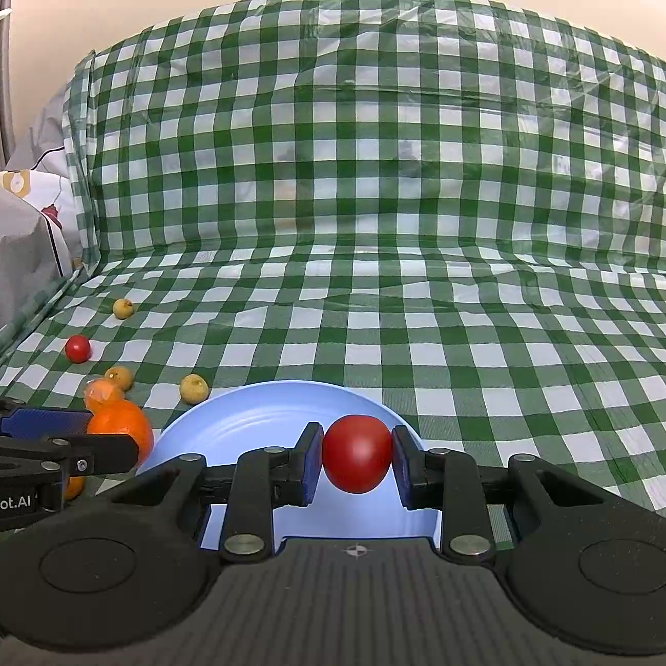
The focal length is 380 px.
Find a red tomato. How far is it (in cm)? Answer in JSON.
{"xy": [357, 454], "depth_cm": 11.7}
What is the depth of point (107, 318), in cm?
41.4
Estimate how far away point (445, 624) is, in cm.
3.8
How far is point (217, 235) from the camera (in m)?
0.573
